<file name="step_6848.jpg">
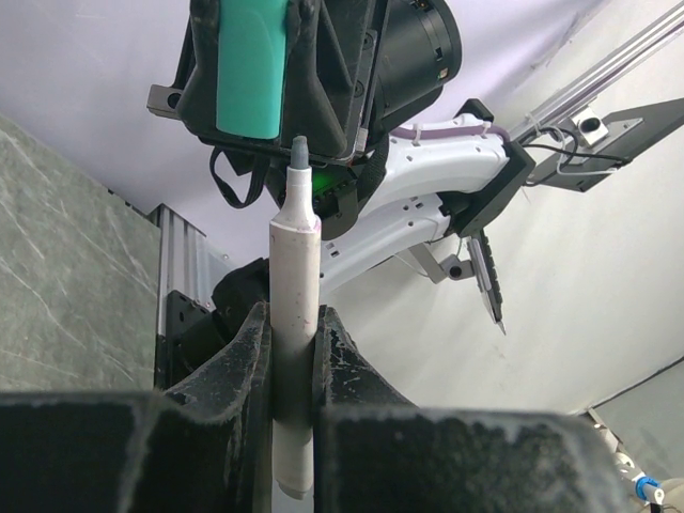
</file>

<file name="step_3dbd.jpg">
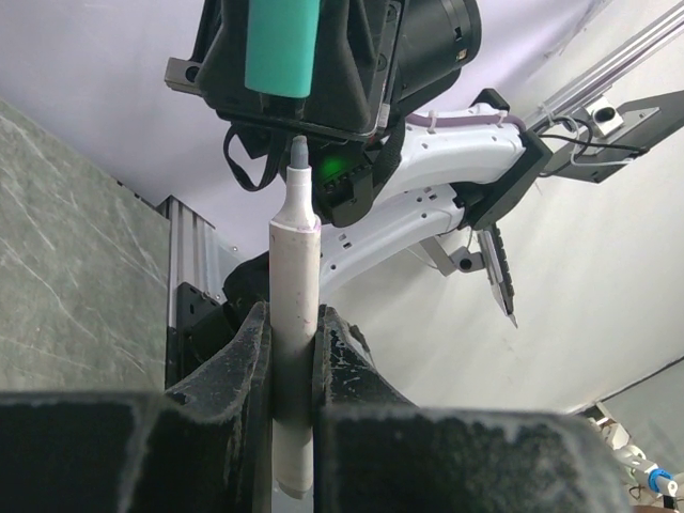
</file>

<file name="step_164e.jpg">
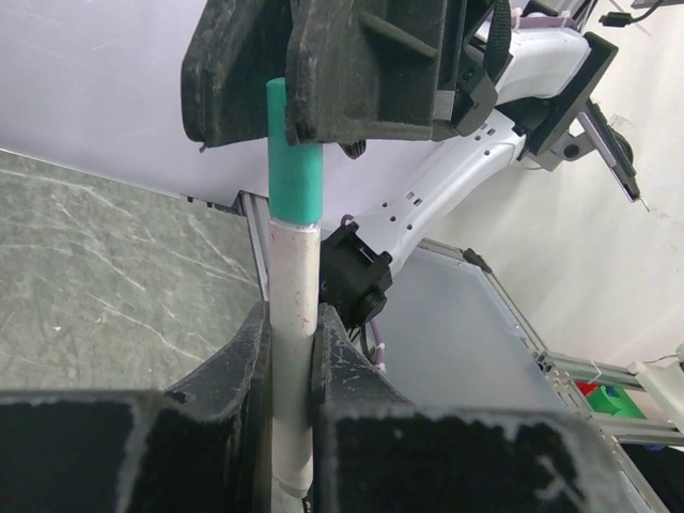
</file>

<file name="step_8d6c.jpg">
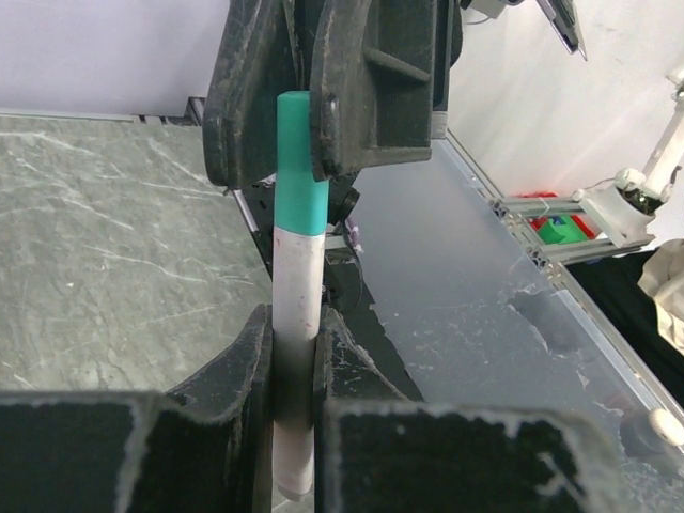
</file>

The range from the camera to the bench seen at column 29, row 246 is 18in.
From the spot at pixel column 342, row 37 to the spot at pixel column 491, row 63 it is 54in.
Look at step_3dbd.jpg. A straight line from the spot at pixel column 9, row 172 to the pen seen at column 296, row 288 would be 19in long.
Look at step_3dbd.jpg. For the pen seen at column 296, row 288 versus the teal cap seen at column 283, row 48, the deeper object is the pen.
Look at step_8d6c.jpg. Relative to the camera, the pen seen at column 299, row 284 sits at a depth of 4in.
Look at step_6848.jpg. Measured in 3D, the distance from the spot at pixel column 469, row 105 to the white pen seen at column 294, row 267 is 16in.
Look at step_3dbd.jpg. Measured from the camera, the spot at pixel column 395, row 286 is 50in away.
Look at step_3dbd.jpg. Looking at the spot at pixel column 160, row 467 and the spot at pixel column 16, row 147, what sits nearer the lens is the spot at pixel column 160, row 467.
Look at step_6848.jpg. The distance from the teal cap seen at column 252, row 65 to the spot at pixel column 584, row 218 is 55in.
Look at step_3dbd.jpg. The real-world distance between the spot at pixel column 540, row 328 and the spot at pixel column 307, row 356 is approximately 68in.
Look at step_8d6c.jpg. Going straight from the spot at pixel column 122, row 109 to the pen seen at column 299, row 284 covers 27in.
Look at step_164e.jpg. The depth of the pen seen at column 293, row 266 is 4in.
